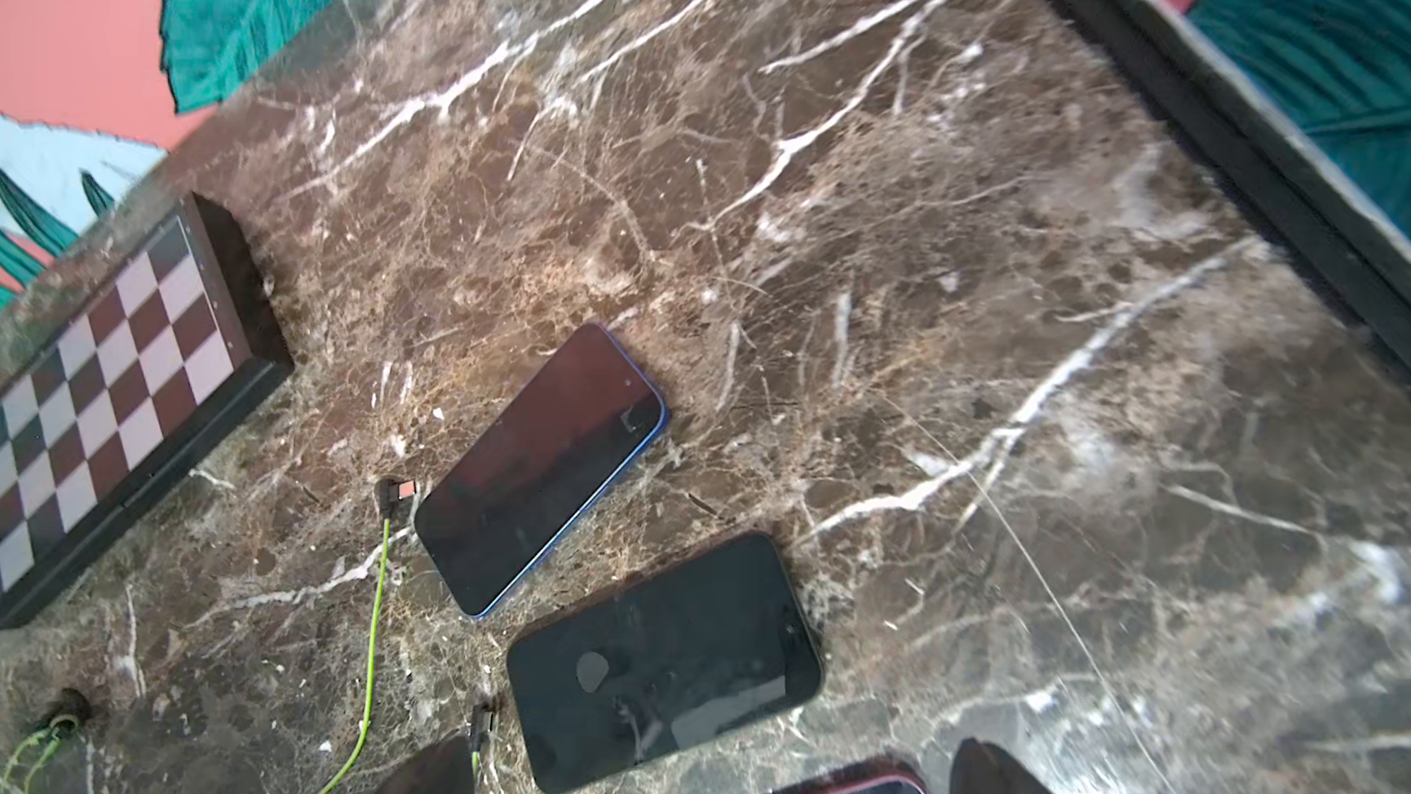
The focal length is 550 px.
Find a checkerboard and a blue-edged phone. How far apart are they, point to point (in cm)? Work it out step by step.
Checkerboard: at (57, 459), depth ~ 36.2 cm
Blue-edged phone: at (585, 414), depth ~ 27.7 cm
Gap in the image plane ~ 36.9 cm
Depth gap = 36.2 - 27.7 = 8.5 cm
Straight-line distance = sqrt(gap in the image plane**2 + depth gap**2) = sqrt(36.9**2 + 8.5**2) = 37.9 cm
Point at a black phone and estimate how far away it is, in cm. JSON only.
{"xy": [688, 656], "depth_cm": 24.2}
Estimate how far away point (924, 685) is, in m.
0.224
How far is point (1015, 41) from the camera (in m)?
0.255
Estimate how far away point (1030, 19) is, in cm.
25.4
